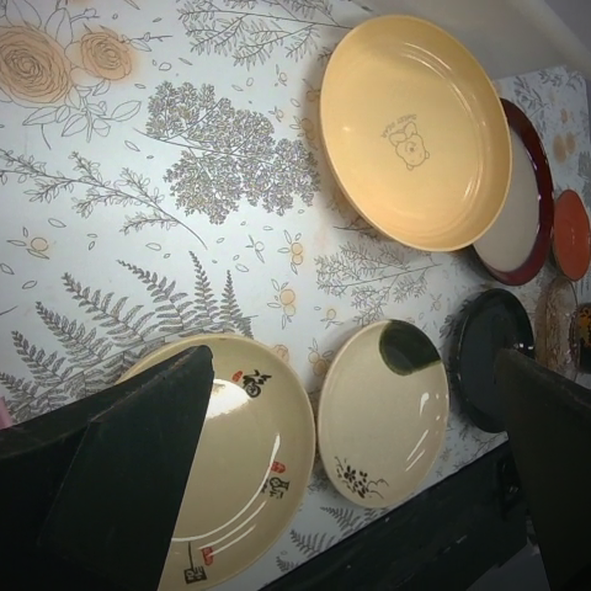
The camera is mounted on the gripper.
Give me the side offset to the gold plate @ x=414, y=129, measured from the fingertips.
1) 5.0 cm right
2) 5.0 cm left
1

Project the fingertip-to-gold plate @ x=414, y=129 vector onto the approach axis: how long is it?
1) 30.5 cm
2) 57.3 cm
1

